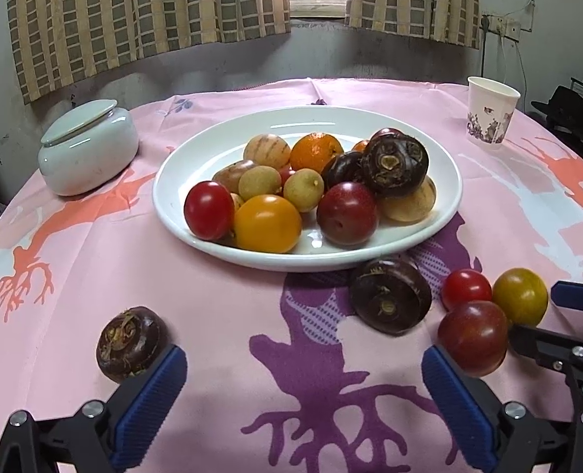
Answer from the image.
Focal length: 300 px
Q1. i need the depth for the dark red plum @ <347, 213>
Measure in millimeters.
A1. 175 millimeters

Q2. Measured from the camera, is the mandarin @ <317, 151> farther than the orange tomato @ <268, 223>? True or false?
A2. True

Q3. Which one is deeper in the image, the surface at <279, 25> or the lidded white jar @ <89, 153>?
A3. The surface at <279, 25>

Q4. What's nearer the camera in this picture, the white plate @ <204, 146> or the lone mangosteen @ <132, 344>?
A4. The lone mangosteen

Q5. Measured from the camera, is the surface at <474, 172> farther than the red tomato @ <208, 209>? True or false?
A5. True

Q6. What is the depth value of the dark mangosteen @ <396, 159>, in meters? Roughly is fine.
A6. 0.17 meters

